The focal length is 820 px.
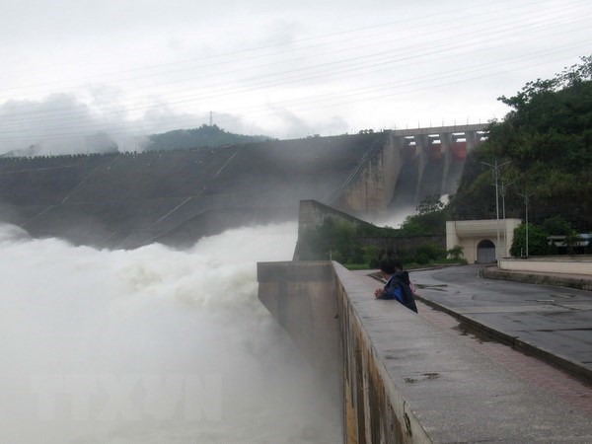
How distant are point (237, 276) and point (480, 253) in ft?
134

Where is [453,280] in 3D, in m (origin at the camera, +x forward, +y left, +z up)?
(30.95, -5.93, -2.21)

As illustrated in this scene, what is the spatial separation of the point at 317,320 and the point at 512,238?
41.5 m

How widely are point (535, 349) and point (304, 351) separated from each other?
12.1 metres

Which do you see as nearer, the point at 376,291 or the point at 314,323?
the point at 376,291

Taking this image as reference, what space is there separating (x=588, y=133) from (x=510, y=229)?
36.8 ft

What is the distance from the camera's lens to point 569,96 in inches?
2785

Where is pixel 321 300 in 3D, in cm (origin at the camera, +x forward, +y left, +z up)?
(2058, -63, -197)

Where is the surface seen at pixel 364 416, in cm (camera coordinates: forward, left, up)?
(576, -48, -137)

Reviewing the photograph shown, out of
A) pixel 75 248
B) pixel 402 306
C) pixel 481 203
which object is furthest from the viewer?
pixel 481 203

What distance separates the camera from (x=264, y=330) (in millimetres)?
23359

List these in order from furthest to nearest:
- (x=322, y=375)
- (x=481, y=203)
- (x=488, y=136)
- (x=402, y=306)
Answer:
(x=488, y=136)
(x=481, y=203)
(x=322, y=375)
(x=402, y=306)

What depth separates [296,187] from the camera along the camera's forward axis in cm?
7725

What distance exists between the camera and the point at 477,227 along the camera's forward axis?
61562 millimetres

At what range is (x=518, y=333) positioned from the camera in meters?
10.8

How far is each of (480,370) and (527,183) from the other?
59762mm

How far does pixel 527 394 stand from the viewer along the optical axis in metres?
3.28

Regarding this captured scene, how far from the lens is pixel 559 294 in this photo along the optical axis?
67.6ft

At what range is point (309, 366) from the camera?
20.5 metres

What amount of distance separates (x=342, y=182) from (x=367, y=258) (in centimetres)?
3059

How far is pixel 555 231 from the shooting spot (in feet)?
184

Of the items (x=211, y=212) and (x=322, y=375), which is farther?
(x=211, y=212)
